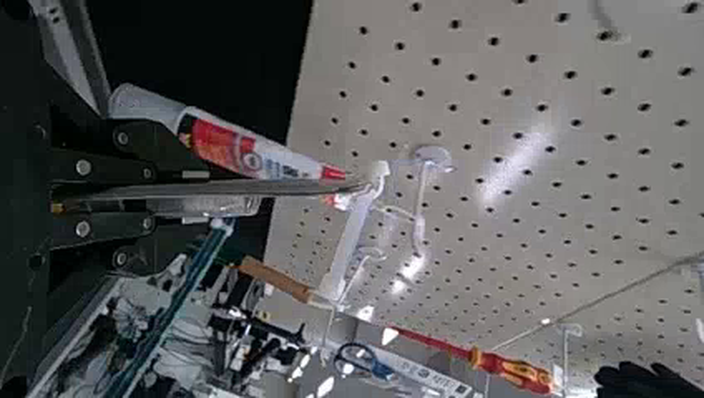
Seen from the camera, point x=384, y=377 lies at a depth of 53 centimeters.
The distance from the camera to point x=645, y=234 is 33 centimeters.
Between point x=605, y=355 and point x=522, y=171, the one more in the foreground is point x=522, y=171.
